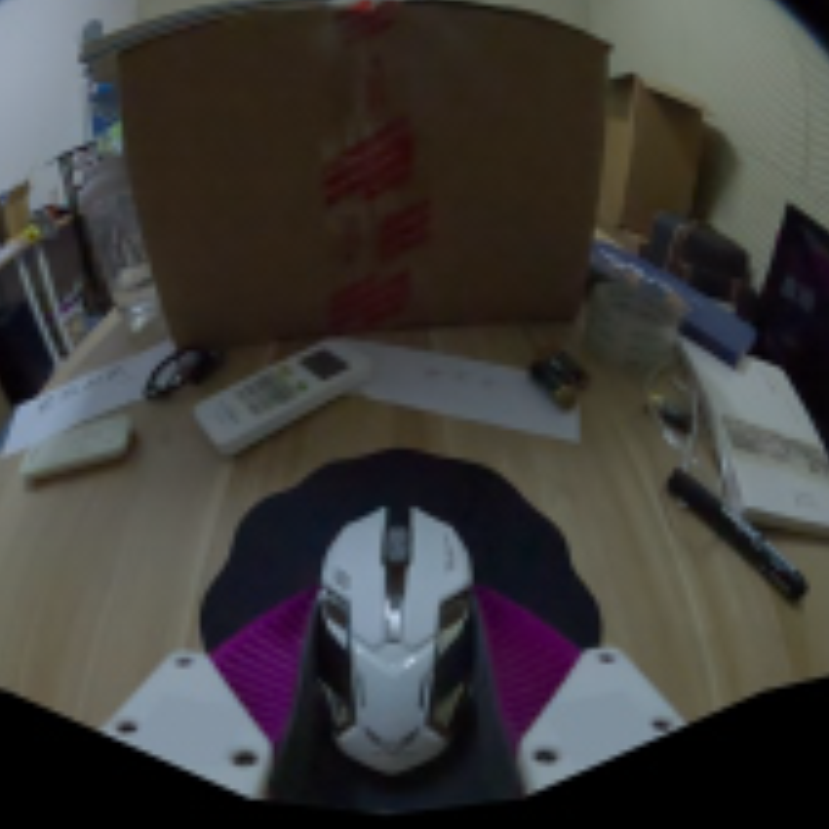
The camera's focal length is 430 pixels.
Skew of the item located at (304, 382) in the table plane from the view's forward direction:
45°
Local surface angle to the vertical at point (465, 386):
89°
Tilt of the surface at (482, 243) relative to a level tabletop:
87°
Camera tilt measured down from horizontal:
40°
